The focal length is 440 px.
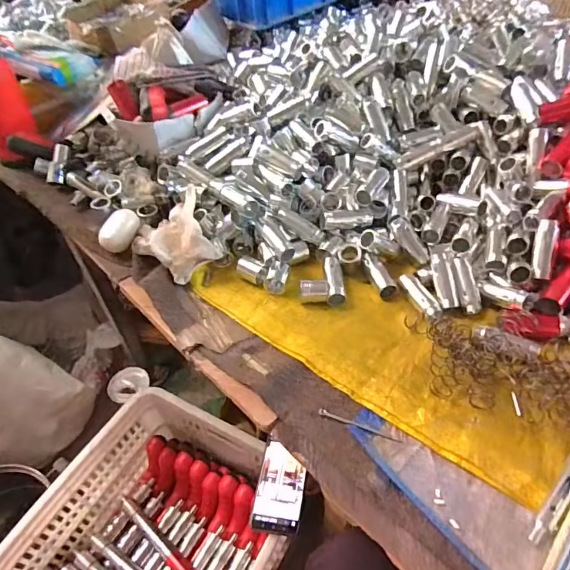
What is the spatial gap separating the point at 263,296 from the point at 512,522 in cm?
36.4

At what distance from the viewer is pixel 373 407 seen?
0.454 metres

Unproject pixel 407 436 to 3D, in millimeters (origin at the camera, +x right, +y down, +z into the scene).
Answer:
(124, 154, 430)

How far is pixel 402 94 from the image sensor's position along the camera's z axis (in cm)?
71.8

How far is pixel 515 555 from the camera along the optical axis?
1.146 ft

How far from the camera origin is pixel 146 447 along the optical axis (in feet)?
2.909

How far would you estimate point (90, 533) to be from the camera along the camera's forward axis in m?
0.811

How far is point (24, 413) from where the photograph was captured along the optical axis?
3.152ft

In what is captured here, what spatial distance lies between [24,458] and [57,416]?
0.110 meters

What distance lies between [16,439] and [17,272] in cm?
57.0

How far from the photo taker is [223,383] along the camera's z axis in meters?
0.490

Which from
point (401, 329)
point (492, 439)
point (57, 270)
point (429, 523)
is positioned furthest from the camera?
point (57, 270)

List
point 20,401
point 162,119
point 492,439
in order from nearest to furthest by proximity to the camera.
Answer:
1. point 492,439
2. point 162,119
3. point 20,401

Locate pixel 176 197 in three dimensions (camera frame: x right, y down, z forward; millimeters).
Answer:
(-161, -125, 680)

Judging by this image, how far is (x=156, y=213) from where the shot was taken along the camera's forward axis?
671mm

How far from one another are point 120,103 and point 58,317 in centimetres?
77.4

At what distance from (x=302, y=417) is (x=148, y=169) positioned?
18.48 inches

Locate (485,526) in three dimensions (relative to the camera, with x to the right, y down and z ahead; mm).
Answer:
(177, 214, 367)

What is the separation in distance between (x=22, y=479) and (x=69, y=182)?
0.674 metres

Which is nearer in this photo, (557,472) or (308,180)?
(557,472)

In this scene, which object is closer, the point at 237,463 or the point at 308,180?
the point at 308,180

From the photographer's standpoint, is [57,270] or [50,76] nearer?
[50,76]

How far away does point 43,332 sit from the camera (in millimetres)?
1248
